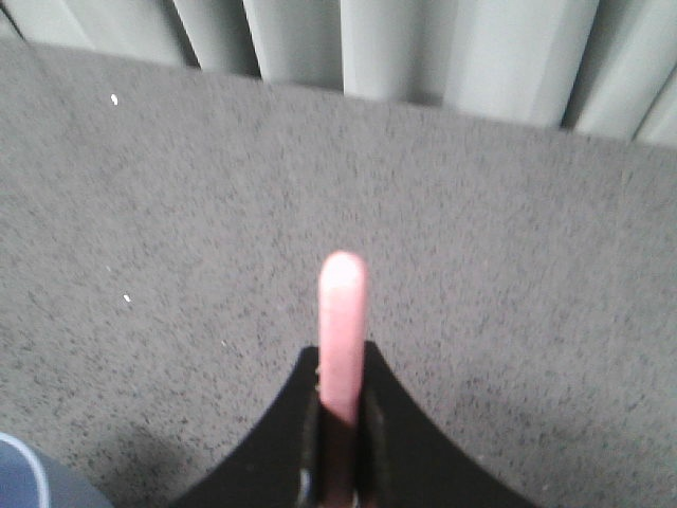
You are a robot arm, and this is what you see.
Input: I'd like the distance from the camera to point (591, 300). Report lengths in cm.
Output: 33.6 centimeters
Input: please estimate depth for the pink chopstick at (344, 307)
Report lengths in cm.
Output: 8.2 centimeters
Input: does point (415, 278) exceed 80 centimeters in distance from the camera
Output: no
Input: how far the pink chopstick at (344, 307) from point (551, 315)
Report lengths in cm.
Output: 28.7 centimeters
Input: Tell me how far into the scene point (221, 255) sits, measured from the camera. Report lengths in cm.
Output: 38.1 centimeters
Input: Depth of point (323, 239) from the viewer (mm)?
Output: 381 millimeters
